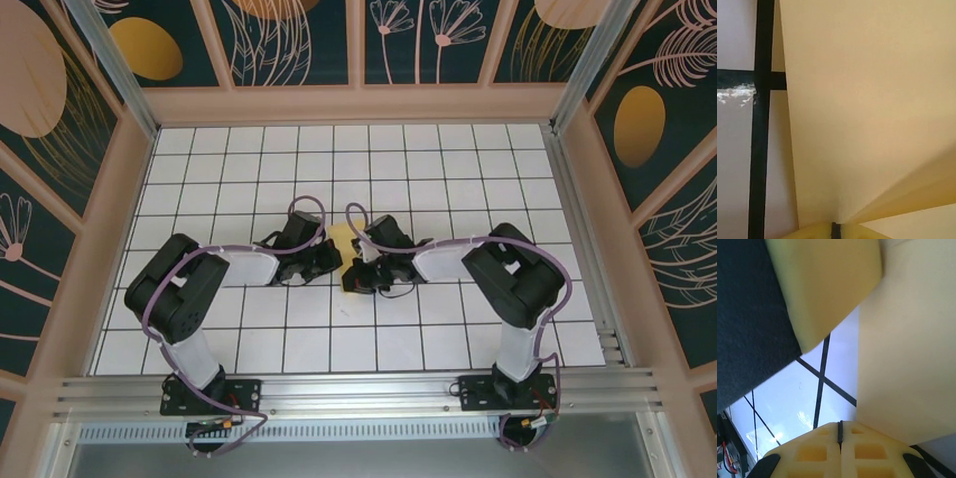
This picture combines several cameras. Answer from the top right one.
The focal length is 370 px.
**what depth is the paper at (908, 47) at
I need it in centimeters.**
10.5

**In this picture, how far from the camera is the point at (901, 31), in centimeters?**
10.3

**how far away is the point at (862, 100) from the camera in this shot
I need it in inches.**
3.8

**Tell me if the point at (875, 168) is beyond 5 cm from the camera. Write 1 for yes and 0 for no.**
1

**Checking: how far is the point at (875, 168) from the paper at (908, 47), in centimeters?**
3.5

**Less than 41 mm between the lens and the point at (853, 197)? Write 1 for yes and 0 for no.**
0

